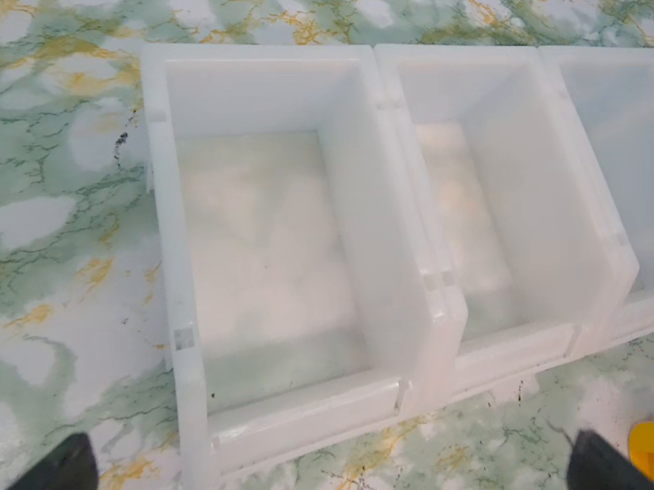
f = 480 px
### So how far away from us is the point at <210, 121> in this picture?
269 mm

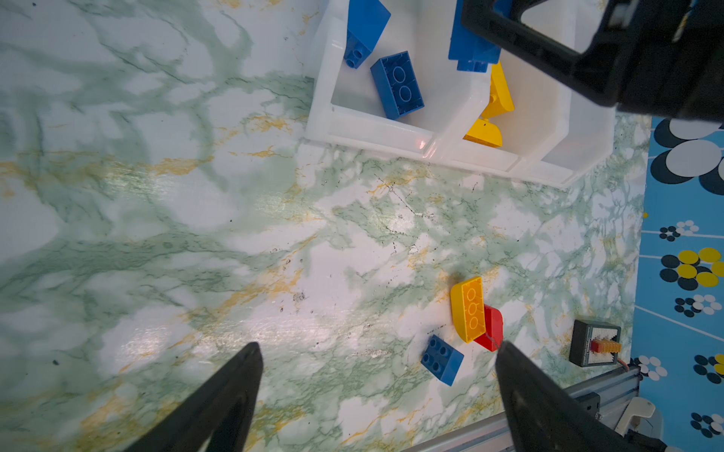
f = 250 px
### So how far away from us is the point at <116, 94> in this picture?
158 mm

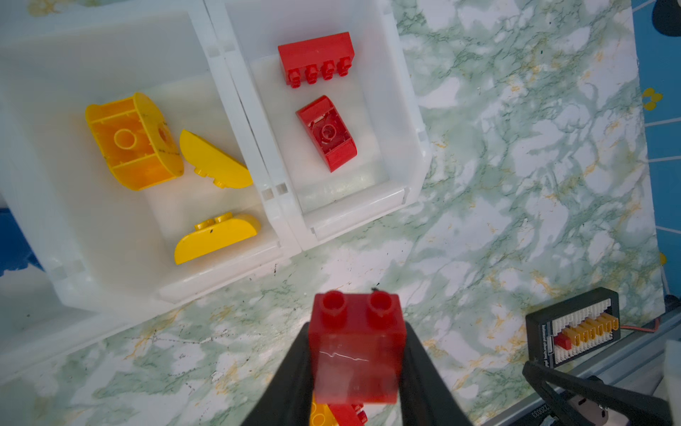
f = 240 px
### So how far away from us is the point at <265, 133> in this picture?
155 mm

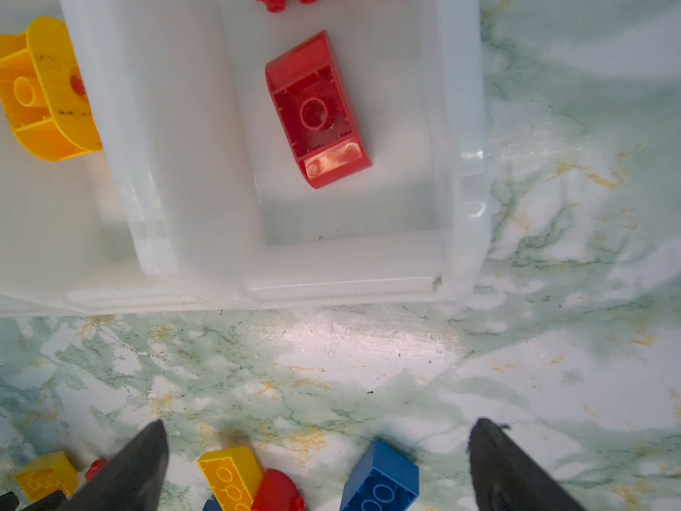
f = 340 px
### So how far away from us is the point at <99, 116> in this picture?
117 mm

